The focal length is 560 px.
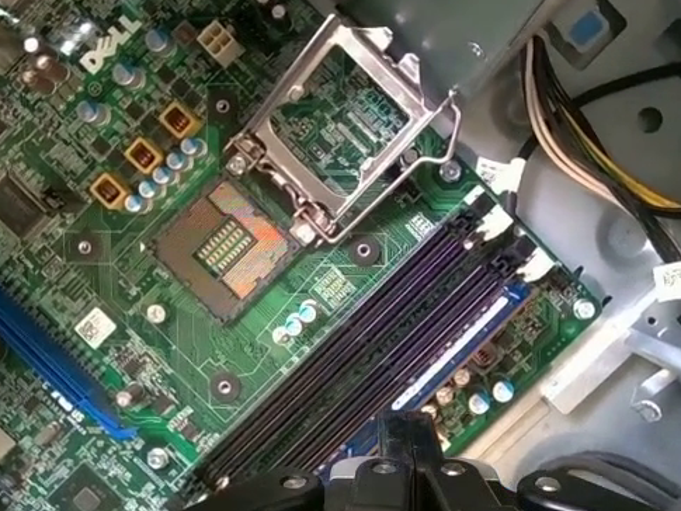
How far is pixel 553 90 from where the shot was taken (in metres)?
0.191

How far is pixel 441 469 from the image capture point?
0.382ft

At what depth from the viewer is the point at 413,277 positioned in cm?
20.3

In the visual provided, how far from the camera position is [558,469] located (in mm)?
218

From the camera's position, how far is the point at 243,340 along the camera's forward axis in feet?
0.702

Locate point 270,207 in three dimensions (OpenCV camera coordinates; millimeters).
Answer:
(-26, -18, 210)

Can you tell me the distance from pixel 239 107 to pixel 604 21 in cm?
14.3

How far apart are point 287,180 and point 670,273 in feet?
0.444

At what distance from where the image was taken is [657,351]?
0.595 feet

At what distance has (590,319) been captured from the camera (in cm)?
20.5

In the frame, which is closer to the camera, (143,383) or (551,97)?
(551,97)

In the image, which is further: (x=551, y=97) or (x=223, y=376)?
(x=223, y=376)

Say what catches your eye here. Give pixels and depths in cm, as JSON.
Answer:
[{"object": "open processor socket", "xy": [233, 244], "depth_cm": 21.1}, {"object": "motherboard", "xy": [45, 195], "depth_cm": 20.5}]

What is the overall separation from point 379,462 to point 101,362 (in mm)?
140

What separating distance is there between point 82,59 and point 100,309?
9.4 centimetres

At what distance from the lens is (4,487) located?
0.732 feet

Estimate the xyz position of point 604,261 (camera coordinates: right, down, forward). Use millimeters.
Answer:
(104, 2, 214)
